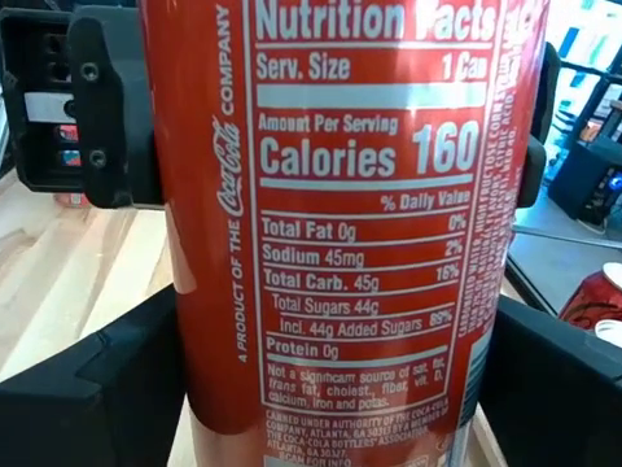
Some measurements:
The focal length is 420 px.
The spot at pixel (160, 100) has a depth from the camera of 63 millimeters.
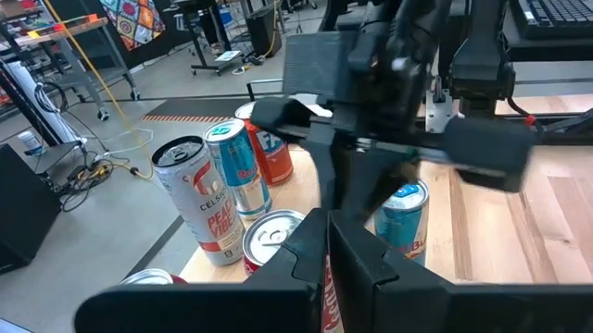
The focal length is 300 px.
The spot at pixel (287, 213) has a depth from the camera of 244 millimeters.
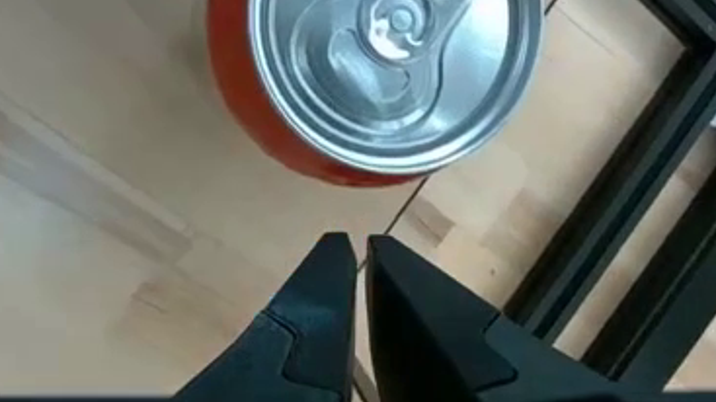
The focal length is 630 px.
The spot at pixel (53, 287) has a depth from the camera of 262 millimeters.
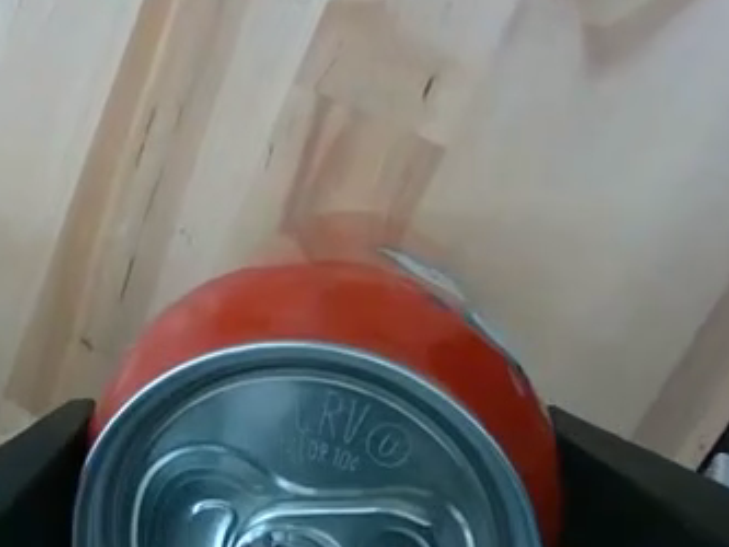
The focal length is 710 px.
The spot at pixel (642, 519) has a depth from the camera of 81 millimeters.
